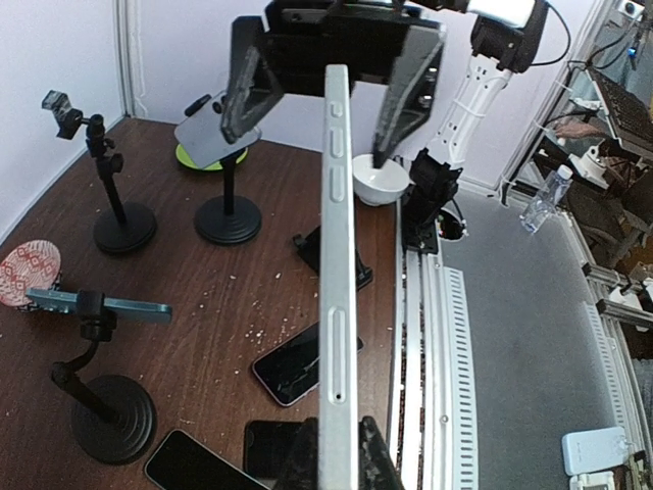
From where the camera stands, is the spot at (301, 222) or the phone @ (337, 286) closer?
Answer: phone @ (337, 286)
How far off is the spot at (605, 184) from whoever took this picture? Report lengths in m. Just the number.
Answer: 1.099
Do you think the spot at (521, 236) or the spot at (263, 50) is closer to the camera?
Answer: spot at (263, 50)
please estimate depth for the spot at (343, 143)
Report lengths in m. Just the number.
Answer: 0.092
